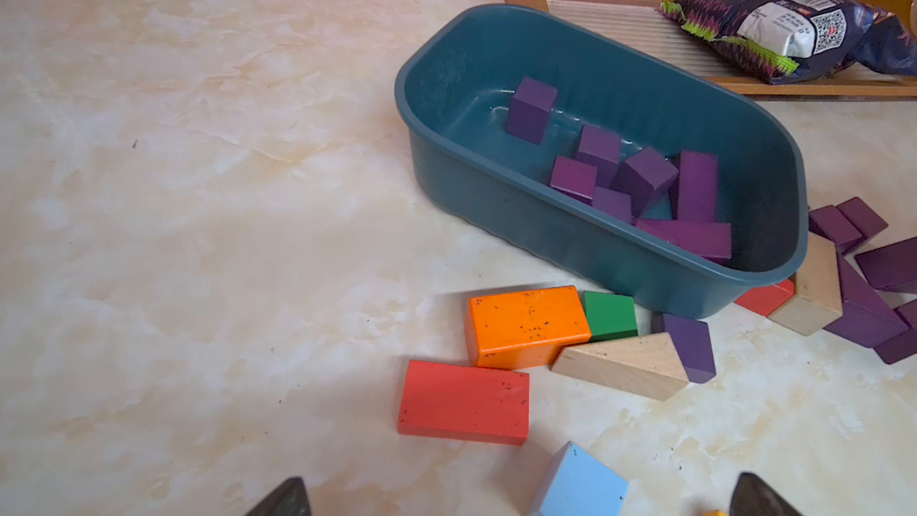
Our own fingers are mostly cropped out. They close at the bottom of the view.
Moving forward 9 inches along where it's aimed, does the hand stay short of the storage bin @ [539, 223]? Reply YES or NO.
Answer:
NO
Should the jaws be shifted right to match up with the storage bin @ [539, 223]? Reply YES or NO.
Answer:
YES
